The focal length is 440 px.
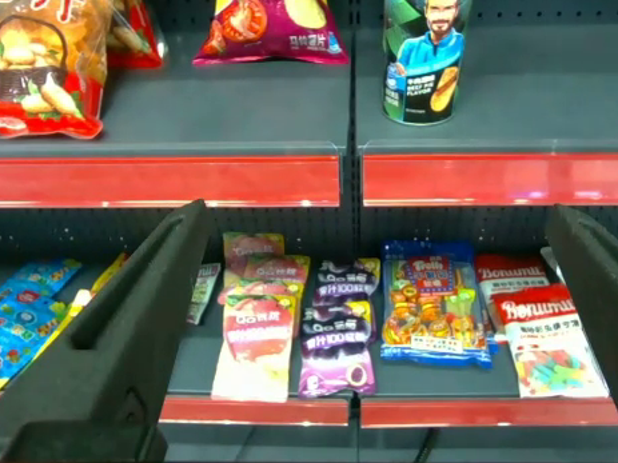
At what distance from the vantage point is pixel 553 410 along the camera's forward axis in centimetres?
58.7

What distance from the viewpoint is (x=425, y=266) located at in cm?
72.5

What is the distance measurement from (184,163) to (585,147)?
1.006ft

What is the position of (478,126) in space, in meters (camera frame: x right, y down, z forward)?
(0.140, -0.087, 0.351)

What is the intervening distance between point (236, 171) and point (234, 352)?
384mm

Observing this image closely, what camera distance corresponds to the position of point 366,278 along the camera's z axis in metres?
0.735

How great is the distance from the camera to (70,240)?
2.942 ft

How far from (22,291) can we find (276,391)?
1.714 feet

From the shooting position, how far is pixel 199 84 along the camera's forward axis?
0.453 m

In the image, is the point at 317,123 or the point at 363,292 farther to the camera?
the point at 363,292

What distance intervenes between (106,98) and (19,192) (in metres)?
0.120

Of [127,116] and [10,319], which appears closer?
[127,116]

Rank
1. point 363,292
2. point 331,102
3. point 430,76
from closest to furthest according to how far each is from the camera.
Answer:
point 430,76, point 331,102, point 363,292

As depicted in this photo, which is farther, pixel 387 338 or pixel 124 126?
pixel 387 338

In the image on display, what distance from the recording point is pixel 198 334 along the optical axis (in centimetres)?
71.6

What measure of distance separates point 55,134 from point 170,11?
10.49 inches

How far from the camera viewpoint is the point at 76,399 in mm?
72

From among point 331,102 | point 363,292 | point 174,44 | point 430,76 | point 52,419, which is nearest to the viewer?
point 52,419

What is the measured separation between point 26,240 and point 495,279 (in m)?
0.889

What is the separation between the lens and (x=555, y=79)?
414 mm

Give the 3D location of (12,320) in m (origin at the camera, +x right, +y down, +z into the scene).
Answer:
(-0.503, 0.153, 0.788)

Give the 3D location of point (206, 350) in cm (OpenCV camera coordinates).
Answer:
(-15.7, 18.5, 69.2)

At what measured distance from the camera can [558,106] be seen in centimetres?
37.0
